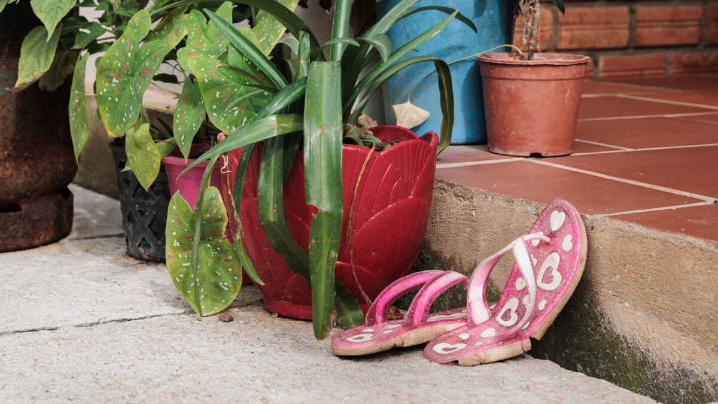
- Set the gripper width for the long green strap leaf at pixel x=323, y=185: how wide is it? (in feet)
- about 0.1 feet
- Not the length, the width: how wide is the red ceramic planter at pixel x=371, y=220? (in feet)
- about 0.7 feet
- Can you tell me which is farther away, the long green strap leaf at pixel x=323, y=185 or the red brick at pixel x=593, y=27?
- the red brick
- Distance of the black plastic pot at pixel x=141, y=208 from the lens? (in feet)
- about 4.7 feet
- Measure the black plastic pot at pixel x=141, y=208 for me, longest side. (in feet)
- about 0.5 feet
